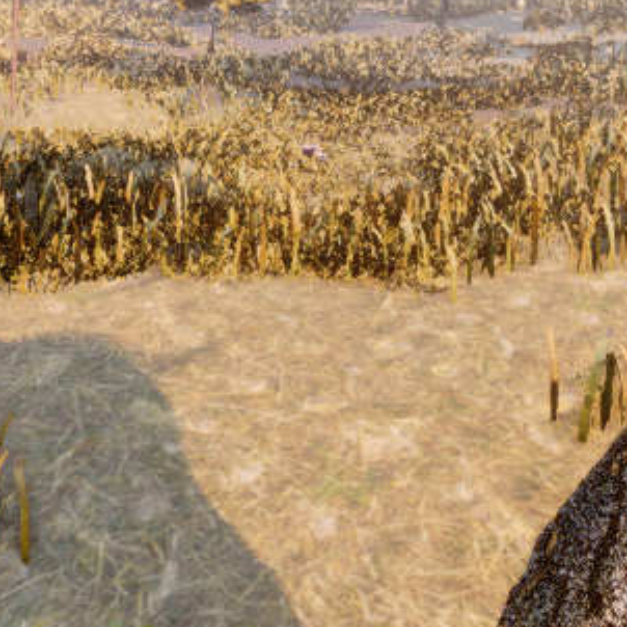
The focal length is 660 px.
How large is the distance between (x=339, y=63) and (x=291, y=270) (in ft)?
83.5

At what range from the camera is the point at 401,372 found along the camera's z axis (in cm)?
828

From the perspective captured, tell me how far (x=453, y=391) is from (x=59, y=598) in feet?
14.8

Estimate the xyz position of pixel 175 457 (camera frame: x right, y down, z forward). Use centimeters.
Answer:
(-139, 136, 683)

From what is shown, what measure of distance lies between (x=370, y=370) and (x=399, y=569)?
2821mm

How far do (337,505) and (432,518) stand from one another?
802 millimetres

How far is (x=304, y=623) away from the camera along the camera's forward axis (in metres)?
5.36

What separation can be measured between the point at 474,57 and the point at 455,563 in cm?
3109

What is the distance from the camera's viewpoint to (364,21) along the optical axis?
54.4 m

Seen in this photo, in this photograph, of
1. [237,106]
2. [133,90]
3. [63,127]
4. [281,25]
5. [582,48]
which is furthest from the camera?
[281,25]

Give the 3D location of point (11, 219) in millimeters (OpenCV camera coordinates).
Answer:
(-5585, -1718, 11569)

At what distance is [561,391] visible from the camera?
7.98m

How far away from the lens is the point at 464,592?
5.66 metres

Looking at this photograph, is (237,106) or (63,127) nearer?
(63,127)

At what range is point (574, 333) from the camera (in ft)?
29.8

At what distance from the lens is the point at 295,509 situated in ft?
20.7

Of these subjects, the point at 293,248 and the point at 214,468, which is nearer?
the point at 214,468

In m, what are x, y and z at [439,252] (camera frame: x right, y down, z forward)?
(2.00, -1.08, 11.27)

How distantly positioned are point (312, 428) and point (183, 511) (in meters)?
1.66

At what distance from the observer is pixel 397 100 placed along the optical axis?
21.9m

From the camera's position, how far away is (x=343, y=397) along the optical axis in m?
7.82

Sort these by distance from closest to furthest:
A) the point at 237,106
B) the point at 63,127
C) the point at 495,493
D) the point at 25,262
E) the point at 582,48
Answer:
the point at 495,493 < the point at 25,262 < the point at 63,127 < the point at 237,106 < the point at 582,48

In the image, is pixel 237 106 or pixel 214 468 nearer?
pixel 214 468
